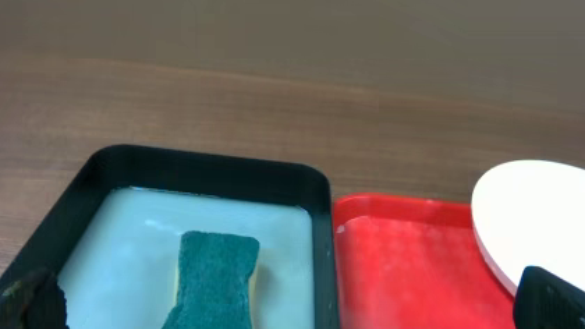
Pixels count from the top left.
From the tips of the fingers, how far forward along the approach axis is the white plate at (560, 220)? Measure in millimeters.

245 millimetres

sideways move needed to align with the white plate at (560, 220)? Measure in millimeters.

Right 234 millimetres

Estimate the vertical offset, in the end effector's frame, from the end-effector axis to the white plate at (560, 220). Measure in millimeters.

Down 167 millimetres

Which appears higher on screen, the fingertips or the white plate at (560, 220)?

The white plate at (560, 220)

